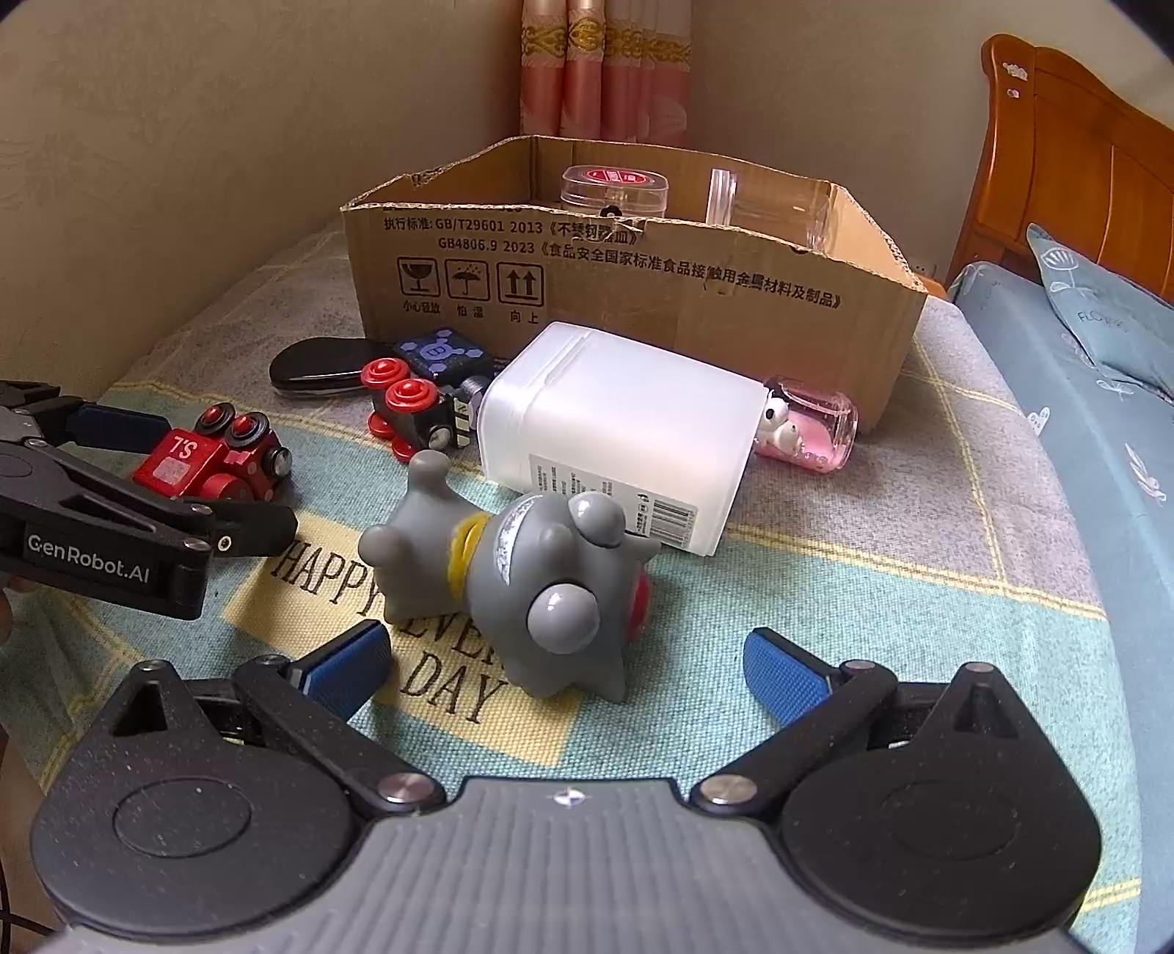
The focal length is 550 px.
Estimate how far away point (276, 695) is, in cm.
7.3
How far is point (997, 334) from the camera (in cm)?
75.2
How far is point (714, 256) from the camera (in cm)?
18.4
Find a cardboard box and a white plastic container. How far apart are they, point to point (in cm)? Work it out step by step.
Cardboard box: pixel (475, 246), depth ≈ 20.6 cm
White plastic container: pixel (646, 425), depth ≈ 15.9 cm
Difference in the image plane ≈ 10.3 cm
Depth difference = 20.6 - 15.9 = 4.7 cm
Distance = √(difference in the image plane² + depth difference²) = √(10.3² + 4.7²) = 11.3 cm
